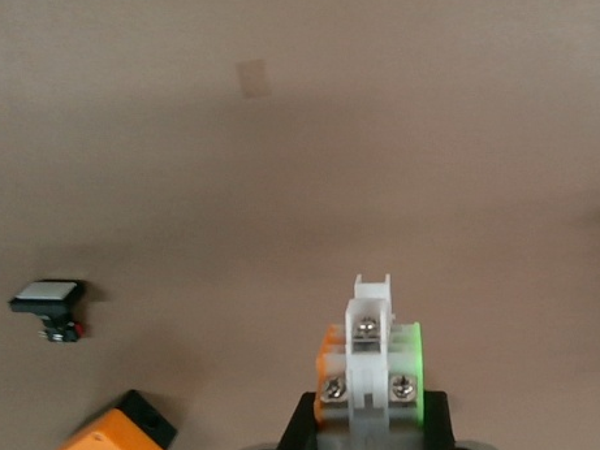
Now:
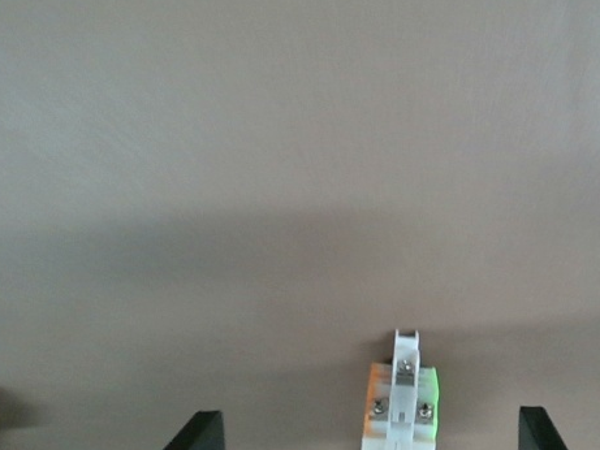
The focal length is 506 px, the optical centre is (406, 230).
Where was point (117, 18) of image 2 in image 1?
[144, 113]
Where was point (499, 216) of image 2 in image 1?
[332, 216]
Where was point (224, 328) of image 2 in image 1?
[199, 261]
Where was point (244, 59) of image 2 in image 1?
[206, 136]
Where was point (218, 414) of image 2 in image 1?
on the gripper
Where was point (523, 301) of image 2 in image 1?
[344, 256]
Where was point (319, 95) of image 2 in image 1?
[243, 155]
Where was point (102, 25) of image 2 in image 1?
[137, 116]
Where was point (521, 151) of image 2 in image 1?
[342, 187]
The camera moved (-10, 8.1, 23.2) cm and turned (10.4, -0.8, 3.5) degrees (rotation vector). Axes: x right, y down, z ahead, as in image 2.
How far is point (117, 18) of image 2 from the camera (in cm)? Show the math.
Match in image 1: (144, 113)
Lens distortion: small
With the camera's turn undone = (144, 113) rotated by (-10.4, 0.8, -3.5) degrees = (155, 223)
Disparity in y = 223 - 18 = 205 px
Pixels from centre = 223 - 230 = -7 px
Depth = (focal length * move down - pixels from centre * move ahead) / disparity = (506 * 8.1 - (-7) * 23.2) / 205 = (4098.6 - (-162.4)) / 205 = 4261 / 205 = 20.8 cm
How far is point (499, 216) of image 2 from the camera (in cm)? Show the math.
Match in image 1: (332, 216)
Lens distortion: small
With the camera's turn undone = (332, 216) rotated by (-10.4, 0.8, -3.5) degrees = (340, 313)
Disparity in x = 340 - 499 = -159 px
Pixels from centre = 340 - 406 = -66 px
Depth = (focal length * move right - pixels from centre * move ahead) / disparity = (506 * (-10) - (-66) * 23.2) / (-159) = (-5060 - (-1531.2)) / (-159) = -3528.8 / (-159) = 22.2 cm
